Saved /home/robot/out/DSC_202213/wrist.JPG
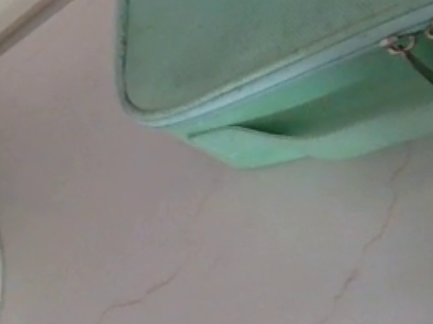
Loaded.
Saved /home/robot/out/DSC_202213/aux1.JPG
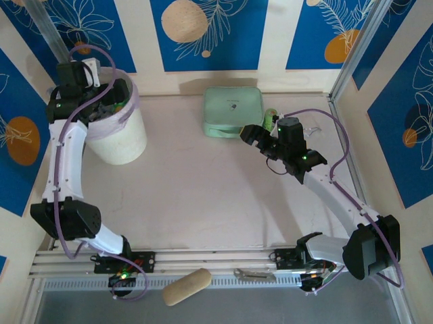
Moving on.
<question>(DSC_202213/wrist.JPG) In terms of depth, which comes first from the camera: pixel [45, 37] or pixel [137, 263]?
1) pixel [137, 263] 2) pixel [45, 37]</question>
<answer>1)</answer>
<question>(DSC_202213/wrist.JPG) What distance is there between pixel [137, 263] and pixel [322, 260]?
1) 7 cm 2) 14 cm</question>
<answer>2)</answer>
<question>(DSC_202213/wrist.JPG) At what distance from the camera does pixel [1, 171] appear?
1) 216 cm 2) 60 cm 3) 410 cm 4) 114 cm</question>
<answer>2)</answer>
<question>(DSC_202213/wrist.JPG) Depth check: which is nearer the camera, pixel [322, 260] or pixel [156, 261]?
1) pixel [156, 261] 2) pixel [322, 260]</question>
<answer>2)</answer>
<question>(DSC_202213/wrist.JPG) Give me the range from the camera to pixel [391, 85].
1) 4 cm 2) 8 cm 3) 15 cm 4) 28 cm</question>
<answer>4)</answer>
